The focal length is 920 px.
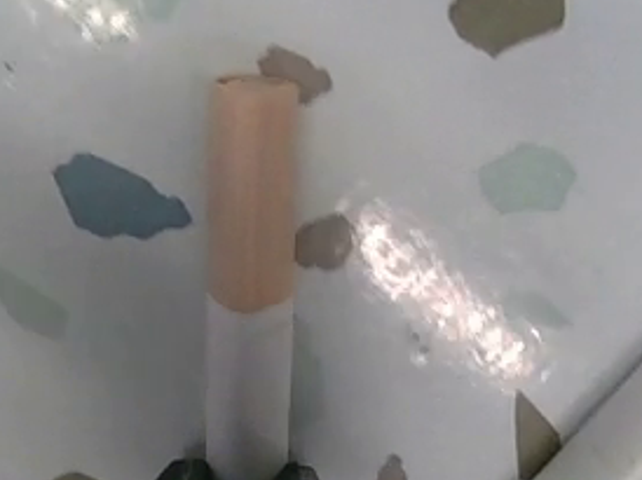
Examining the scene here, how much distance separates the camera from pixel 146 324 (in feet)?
0.454

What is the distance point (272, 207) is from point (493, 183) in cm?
3.4

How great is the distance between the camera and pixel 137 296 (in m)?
0.137

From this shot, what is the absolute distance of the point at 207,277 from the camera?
0.447 ft

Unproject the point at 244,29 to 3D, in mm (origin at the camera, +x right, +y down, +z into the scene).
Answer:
(-10, -28, 126)

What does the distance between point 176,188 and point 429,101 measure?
1.49 inches

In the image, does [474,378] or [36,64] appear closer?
[36,64]

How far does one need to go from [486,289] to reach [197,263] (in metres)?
0.044

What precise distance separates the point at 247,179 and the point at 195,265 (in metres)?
0.020

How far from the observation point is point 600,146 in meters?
0.136

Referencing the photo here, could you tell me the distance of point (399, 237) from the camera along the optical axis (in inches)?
5.42

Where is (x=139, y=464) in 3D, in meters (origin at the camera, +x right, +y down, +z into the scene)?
(-0.030, 0.037, 0.146)

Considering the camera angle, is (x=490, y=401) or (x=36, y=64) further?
(x=490, y=401)

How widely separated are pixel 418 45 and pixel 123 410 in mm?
71

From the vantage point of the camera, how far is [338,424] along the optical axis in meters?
0.147

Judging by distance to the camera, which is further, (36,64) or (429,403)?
(429,403)

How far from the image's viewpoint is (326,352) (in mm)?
142

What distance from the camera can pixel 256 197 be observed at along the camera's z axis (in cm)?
12.4

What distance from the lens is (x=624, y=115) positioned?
5.31 inches

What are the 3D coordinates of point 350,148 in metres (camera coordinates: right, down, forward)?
(0.004, -0.013, 0.133)
